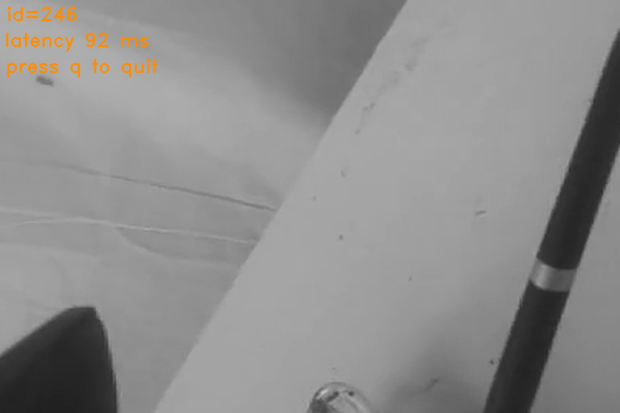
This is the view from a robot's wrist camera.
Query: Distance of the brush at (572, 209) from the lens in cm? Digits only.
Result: 16.5
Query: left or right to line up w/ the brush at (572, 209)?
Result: right
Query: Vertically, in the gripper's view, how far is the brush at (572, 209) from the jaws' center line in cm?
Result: up by 0.4
